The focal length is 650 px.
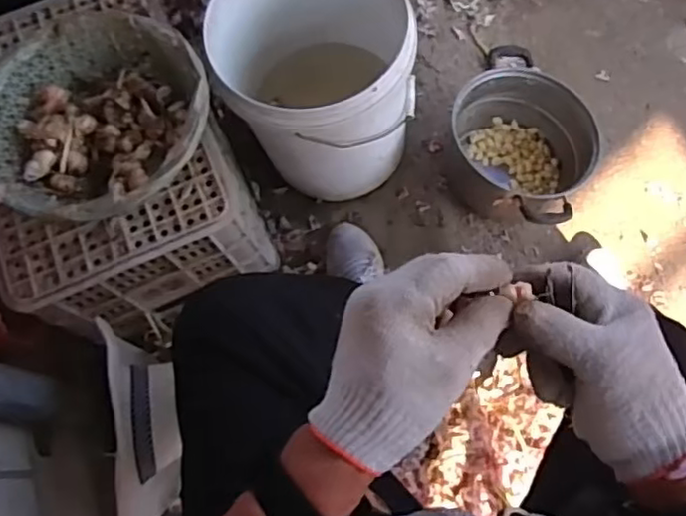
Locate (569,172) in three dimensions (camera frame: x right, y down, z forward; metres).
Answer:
(0.509, -0.192, 1.404)

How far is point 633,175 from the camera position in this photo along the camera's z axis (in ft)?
4.802

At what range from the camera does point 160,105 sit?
1.079m

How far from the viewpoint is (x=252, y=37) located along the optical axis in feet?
3.878

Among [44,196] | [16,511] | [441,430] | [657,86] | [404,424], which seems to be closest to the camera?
[404,424]

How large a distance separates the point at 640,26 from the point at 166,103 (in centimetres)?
136.4

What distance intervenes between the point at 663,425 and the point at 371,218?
1034mm

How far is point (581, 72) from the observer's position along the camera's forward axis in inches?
62.20

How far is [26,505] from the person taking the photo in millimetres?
1003

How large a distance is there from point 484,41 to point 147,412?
3.790 ft

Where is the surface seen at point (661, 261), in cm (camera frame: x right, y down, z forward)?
(69.8, 0.8, 135.8)

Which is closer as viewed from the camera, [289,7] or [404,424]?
[404,424]

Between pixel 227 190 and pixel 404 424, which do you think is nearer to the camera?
pixel 404 424

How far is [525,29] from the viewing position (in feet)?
5.334

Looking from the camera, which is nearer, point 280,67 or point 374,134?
point 374,134

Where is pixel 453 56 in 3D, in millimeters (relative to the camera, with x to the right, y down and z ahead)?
(276, -503, 1566)

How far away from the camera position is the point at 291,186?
1437mm

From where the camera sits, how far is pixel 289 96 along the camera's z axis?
1.353m

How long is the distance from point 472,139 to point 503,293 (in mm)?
1086

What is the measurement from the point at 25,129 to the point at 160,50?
0.812ft

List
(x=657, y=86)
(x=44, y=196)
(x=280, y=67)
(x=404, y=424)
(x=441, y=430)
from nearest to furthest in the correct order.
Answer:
(x=404, y=424)
(x=44, y=196)
(x=441, y=430)
(x=280, y=67)
(x=657, y=86)

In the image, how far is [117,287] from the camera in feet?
3.763

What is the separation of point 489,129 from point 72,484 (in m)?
1.057
